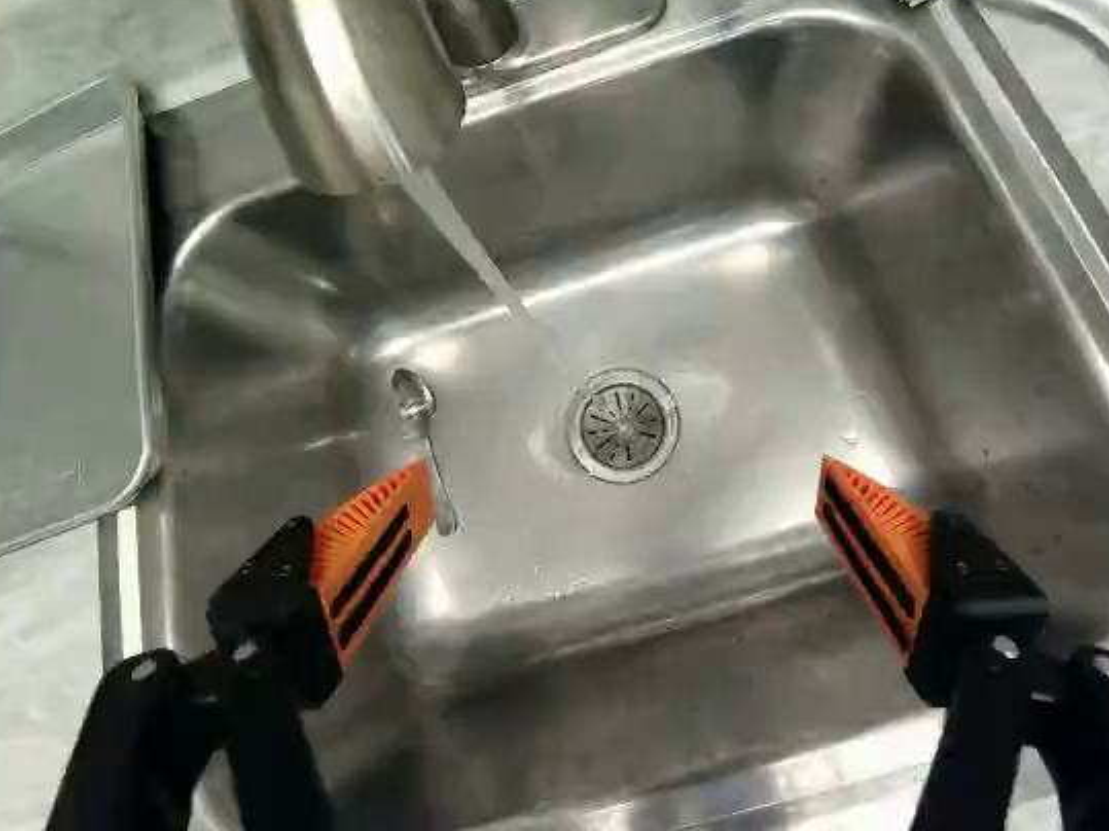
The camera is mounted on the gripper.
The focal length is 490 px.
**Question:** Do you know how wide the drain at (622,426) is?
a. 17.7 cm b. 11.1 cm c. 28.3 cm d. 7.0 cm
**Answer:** b

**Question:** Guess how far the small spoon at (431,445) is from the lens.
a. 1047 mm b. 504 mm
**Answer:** b

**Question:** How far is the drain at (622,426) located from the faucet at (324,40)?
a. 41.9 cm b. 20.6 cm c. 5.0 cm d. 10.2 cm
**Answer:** a

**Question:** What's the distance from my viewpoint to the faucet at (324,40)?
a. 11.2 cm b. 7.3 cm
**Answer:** a

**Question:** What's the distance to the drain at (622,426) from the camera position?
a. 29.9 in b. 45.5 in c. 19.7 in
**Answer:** c

